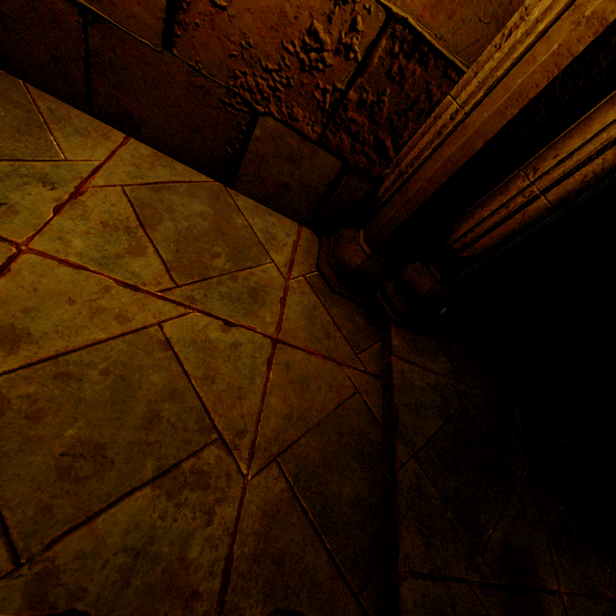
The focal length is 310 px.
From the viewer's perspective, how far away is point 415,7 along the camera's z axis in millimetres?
1218

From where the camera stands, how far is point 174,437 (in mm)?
1208

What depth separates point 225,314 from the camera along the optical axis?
1.56 meters

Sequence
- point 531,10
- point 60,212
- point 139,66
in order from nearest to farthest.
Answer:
1. point 531,10
2. point 60,212
3. point 139,66

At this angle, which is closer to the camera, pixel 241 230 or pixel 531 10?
pixel 531 10

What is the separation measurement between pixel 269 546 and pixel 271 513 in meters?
0.11

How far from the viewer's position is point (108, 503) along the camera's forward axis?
1.03 meters

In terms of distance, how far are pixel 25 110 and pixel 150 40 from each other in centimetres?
76

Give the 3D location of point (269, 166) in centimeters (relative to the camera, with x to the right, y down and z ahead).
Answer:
(-23, -85, 185)

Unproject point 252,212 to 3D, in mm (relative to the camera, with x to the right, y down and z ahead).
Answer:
(-359, -622, 2000)

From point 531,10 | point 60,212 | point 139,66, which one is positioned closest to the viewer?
point 531,10

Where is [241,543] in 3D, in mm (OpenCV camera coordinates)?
(-250, 880, 1151)

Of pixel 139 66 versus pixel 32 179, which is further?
pixel 139 66

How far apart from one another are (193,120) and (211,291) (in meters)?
0.95

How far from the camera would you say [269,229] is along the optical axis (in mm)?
2002

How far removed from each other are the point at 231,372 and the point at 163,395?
11.8 inches

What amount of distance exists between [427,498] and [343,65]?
2082mm

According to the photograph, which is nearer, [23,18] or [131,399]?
[131,399]

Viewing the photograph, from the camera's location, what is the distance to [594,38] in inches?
39.9

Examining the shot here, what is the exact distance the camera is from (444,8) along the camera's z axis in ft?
3.97

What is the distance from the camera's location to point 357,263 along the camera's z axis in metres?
1.91

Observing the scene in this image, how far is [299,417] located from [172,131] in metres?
1.72

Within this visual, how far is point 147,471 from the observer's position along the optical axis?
1119mm
